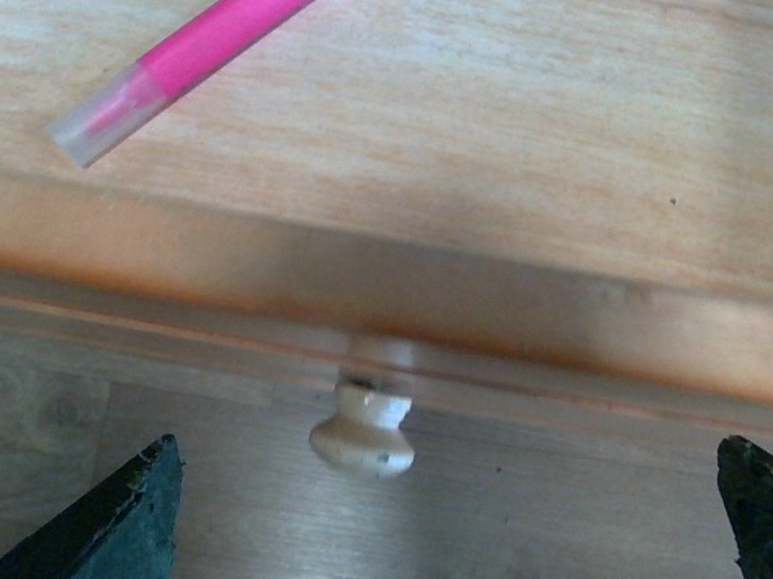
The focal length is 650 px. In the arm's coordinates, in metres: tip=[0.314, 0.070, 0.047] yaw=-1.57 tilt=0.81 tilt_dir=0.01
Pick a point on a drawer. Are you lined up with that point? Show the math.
Drawer: pixel (515, 308)
Going straight down, the gripper lands at: (420, 468)
Offset right in the picture ≈ 0.009 m
Offset up in the picture ≈ 0.018 m
Picture right, in the arm's axes = (cos(yaw), sin(yaw)) = (cos(-1.57), sin(-1.57)) = (0.001, -1.000)
Picture up, in the arm's axes = (-sin(yaw), cos(yaw)) = (1.000, 0.001)
Move = offset right · picture right + offset up · picture up = 0.009 · (0.001, -1.000) + 0.018 · (1.000, 0.001) = (0.018, -0.009) m
Target = tip + move = (0.314, 0.070) + (0.018, -0.009) = (0.332, 0.061) m
Length of the move = √(0.018² + (-0.009)²) = 0.02012 m
Lined up (within 0.02 m)? 0.02012 ≥ 0.02, so no
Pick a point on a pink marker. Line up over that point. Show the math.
Pink marker: pixel (223, 36)
Going straight down, the gripper lands at: (420, 468)
Offset right in the picture ≈ -0.061 m
Offset up in the picture ≈ 0.132 m
Picture right, in the arm's axes = (cos(yaw), sin(yaw)) = (cos(-1.57), sin(-1.57)) = (0.001, -1.000)
Picture up, in the arm's axes = (-sin(yaw), cos(yaw)) = (1.000, 0.001)
Move = offset right · picture right + offset up · picture up = -0.061 · (0.001, -1.000) + 0.132 · (1.000, 0.001) = (0.132, 0.061) m
Target = tip + move = (0.314, 0.070) + (0.132, 0.061) = (0.446, 0.131) m
Length of the move = √(0.132² + 0.061²) = 0.145 m
Lined up before moving (within 0.02 m)? 0.145 ≥ 0.02, so no
